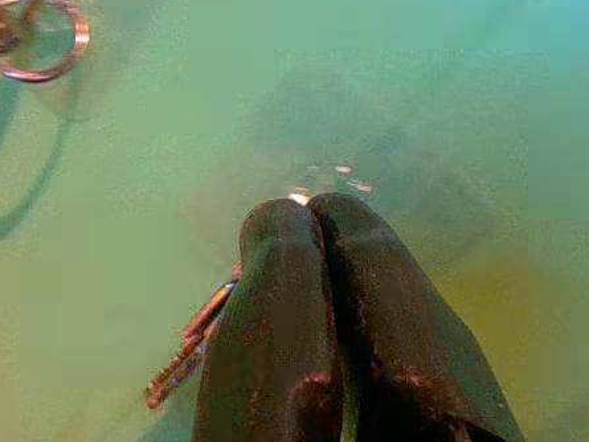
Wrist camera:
[request] Calculate the distance from pixel 347,179 to pixel 383,12. (Unit: millimeters) Just the number.
[reply] 36
[request] Looking at this photo, what's the depth of pixel 347,179, in millimeters? Just the number.
[reply] 119
[request] Report the depth value at pixel 318,306. (Unit: millimeters) Just the number.
[reply] 68
[request] How much distance separates the camera from pixel 43,222, in millimeters? Just the number.
[reply] 153
[request] how far apart pixel 336,125 and pixel 43,222
(Unit: millimeters) Just the number.
[reply] 93
[request] For this image, determine the depth of pixel 383,12. (Unit: millimeters) Just the number.
[reply] 107
[request] depth of pixel 359,301
(Unit: millimeters) Just the number.
[reply] 69
[request] Let me know the depth of pixel 336,125. (Unit: millimeters) Just the number.
[reply] 117
